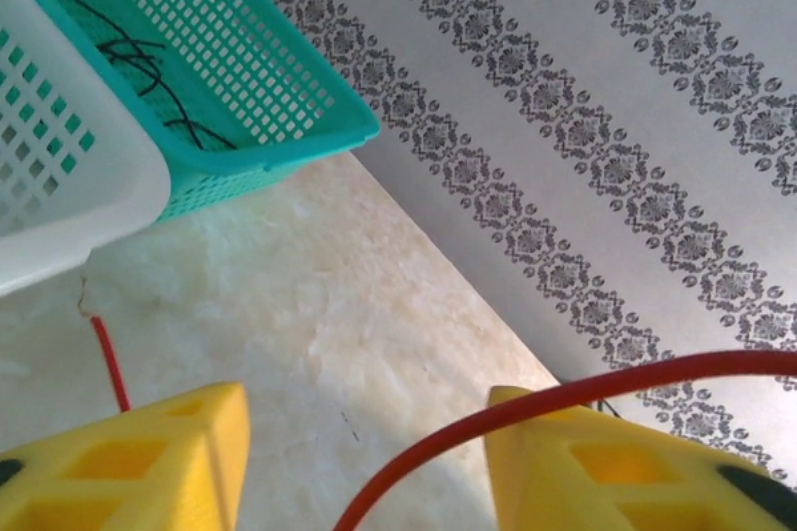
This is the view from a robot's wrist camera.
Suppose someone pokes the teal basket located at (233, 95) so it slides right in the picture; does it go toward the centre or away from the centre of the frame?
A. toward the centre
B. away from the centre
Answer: A
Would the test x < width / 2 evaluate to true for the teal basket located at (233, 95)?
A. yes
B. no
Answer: A
